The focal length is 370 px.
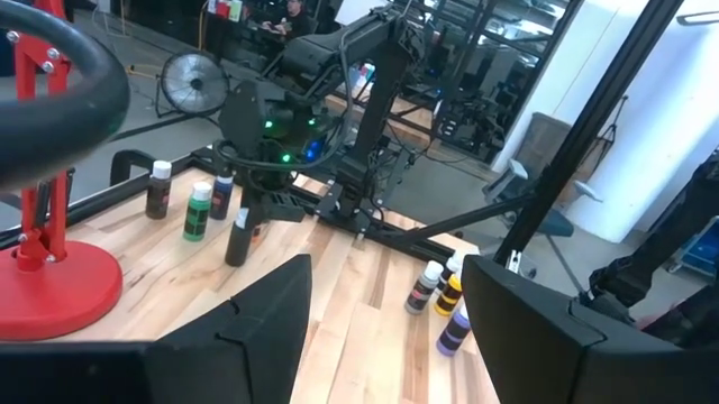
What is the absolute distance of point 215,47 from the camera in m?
3.918

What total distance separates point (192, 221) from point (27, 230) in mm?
222

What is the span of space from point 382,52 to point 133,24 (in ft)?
17.566

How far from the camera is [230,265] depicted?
593mm

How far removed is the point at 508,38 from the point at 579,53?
736mm

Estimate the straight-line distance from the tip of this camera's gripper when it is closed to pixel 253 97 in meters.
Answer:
0.350

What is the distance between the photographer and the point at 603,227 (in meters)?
3.927

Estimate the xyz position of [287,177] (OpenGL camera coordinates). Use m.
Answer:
(-0.104, 0.038, -0.507)

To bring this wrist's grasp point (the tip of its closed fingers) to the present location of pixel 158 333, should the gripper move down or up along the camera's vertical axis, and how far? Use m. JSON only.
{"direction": "down", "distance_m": 0.139}

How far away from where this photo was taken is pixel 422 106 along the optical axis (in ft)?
9.022

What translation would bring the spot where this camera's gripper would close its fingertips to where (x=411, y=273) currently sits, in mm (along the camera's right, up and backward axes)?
(95, -123, -655)

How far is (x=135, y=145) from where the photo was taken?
2522 millimetres

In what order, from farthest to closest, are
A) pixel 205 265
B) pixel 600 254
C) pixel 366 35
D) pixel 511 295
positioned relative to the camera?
1. pixel 600 254
2. pixel 205 265
3. pixel 366 35
4. pixel 511 295

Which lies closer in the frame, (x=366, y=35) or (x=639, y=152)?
(x=366, y=35)

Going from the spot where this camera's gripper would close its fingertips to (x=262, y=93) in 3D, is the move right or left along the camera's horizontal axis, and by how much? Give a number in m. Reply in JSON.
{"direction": "left", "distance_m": 0.121}

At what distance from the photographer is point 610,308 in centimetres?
76.8

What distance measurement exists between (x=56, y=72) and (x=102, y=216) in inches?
13.18

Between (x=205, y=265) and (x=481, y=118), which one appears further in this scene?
(x=481, y=118)

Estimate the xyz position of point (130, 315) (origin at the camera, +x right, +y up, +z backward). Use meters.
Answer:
(-0.289, -0.139, -0.452)

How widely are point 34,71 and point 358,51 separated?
0.365 metres

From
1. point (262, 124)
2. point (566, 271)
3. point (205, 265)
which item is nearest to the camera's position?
point (262, 124)

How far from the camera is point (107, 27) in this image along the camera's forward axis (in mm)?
4399

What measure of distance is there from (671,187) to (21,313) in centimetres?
501.6

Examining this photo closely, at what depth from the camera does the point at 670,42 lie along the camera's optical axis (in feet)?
11.304

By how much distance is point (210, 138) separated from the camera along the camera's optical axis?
3043 millimetres

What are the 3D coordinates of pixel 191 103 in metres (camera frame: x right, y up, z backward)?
(-1.454, 0.869, -3.091)

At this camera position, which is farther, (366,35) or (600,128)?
(600,128)
